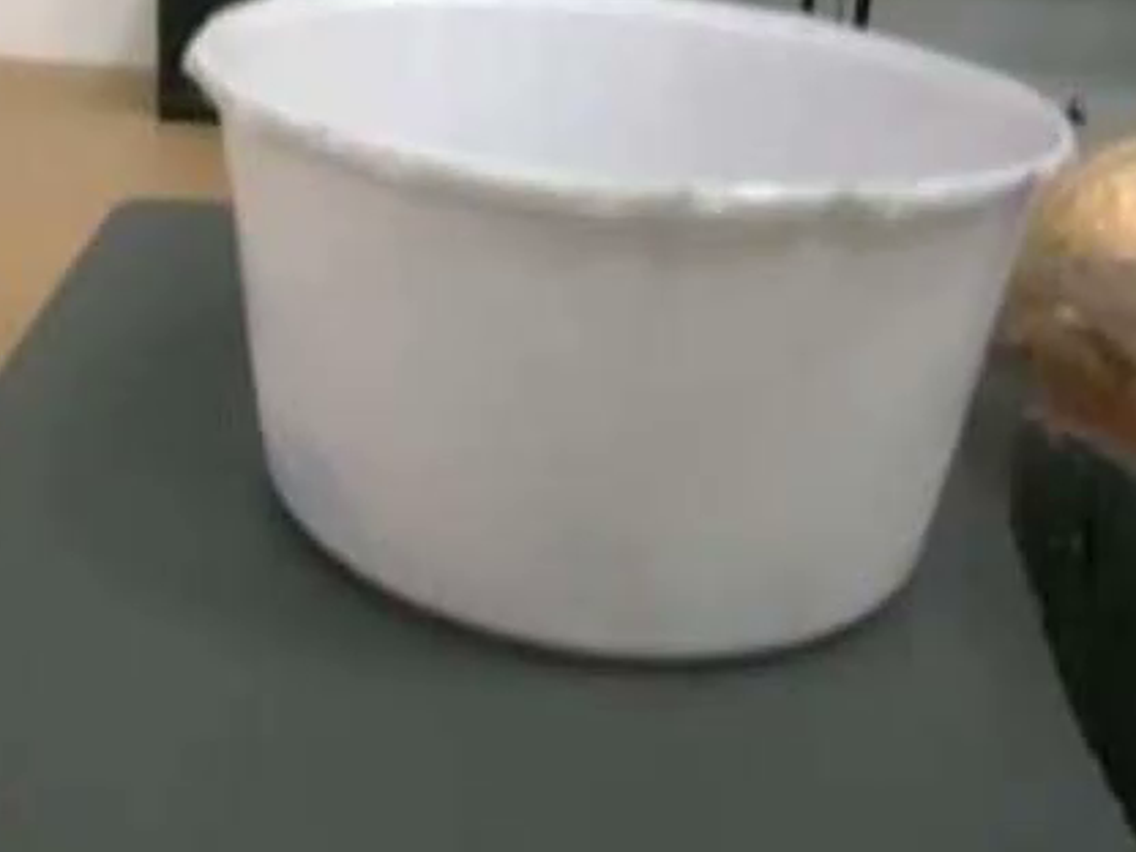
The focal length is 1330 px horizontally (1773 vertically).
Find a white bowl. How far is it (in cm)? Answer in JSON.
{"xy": [626, 279], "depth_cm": 26.6}
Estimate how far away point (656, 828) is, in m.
0.268
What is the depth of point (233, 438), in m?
0.401
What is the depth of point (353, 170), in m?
0.280
